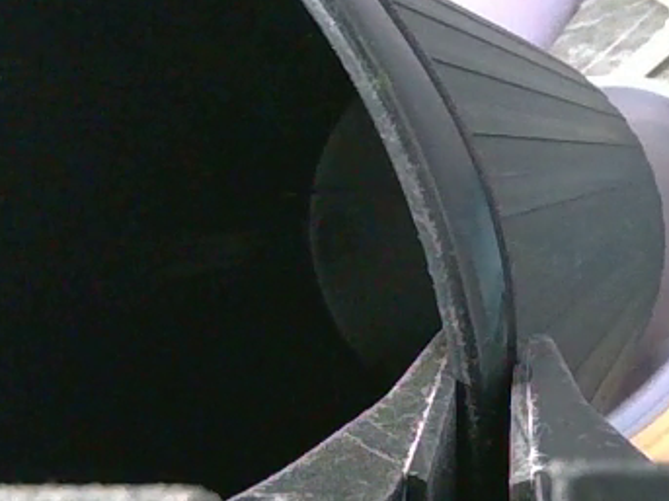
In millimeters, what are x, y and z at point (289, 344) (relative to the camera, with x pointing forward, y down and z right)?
(314, 33, -14)

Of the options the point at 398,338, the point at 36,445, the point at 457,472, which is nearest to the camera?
the point at 457,472

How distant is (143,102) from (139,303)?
67 mm

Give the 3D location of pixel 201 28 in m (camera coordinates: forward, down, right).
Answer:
(0.265, -0.066, -0.037)

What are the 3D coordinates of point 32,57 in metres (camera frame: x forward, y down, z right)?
(0.263, -0.055, -0.083)

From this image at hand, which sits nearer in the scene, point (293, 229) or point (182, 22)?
point (182, 22)

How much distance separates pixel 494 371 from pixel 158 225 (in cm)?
20.2

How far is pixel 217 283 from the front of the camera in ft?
1.023

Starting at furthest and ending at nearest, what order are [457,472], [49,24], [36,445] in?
[36,445]
[49,24]
[457,472]

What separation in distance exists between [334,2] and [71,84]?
17.2 centimetres

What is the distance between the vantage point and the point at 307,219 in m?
0.326

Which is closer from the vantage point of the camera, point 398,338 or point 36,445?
point 36,445

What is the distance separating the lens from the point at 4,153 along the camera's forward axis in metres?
0.280

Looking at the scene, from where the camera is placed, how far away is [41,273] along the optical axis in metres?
0.296

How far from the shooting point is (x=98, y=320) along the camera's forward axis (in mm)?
300

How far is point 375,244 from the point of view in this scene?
31.6 cm

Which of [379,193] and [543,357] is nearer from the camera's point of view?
[543,357]

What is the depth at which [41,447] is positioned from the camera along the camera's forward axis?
29.1 cm

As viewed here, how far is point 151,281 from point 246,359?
4.1cm

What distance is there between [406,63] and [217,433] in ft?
0.659

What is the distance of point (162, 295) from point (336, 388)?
0.068 metres

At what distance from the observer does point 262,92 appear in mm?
293

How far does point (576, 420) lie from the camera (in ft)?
0.315
